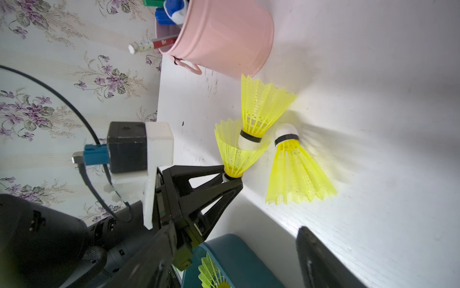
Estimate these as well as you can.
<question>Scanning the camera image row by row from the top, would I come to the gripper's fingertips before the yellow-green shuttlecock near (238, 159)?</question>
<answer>No.</answer>
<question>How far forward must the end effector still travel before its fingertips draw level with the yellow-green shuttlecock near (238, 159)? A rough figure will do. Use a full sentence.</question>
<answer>Moving straight along its axis, the tool tip reaches the level of the yellow-green shuttlecock near (238, 159) after 98 mm.</answer>
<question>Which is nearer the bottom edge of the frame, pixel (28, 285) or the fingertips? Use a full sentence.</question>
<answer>Pixel (28, 285) is closer to the bottom edge than the fingertips.</answer>
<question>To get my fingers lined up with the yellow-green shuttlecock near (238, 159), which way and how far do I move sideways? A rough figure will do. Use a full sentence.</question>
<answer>The left-right offset of the yellow-green shuttlecock near (238, 159) with respect to the end effector is 8 mm to the right.</answer>
